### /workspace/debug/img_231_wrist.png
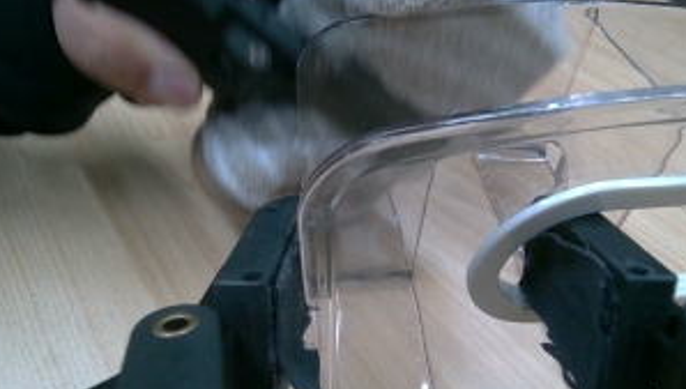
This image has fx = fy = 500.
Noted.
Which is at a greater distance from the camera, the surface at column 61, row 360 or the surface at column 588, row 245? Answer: surface at column 61, row 360
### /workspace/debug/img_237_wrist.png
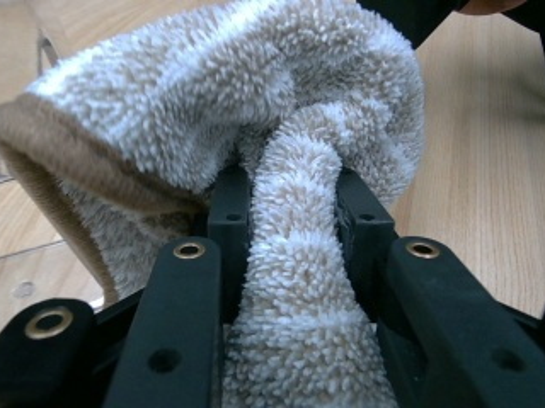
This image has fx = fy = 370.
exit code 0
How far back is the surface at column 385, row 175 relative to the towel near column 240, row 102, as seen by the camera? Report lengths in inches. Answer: 1.1
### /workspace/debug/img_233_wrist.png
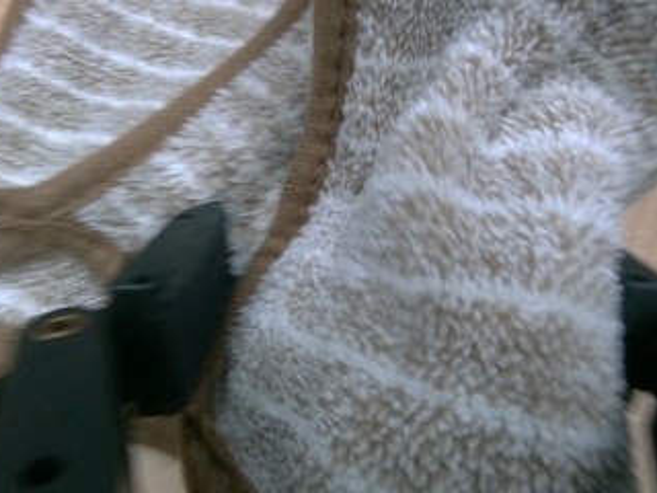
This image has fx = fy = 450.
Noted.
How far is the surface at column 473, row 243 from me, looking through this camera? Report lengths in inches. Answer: 2.7
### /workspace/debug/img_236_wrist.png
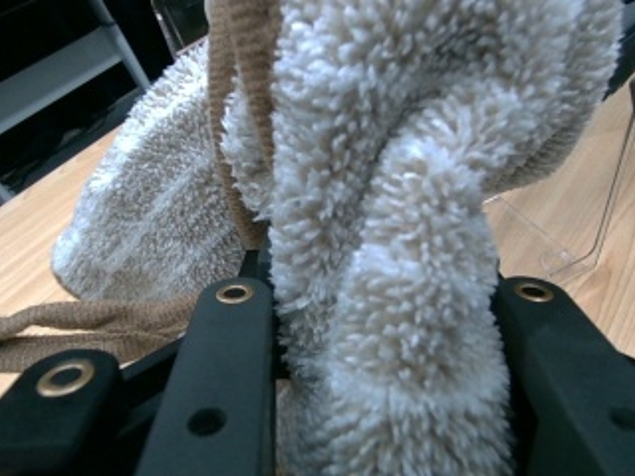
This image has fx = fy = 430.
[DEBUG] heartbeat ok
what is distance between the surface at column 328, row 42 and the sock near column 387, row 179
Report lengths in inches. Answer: 0.9
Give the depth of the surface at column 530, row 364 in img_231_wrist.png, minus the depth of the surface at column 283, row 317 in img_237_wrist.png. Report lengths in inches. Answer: 4.9
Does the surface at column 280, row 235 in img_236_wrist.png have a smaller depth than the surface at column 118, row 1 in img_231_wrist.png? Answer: Yes.
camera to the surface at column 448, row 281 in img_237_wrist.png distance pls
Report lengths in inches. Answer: 2.6
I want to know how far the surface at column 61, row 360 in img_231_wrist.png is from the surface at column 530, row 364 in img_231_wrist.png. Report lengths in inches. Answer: 7.4
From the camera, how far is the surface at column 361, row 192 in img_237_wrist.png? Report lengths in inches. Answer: 3.6
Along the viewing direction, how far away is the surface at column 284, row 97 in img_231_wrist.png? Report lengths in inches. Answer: 6.9
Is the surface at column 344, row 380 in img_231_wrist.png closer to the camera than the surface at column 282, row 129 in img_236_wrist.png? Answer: No.
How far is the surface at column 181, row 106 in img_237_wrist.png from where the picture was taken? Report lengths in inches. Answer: 3.4
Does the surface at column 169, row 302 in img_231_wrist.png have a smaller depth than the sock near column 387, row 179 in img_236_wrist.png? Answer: No.
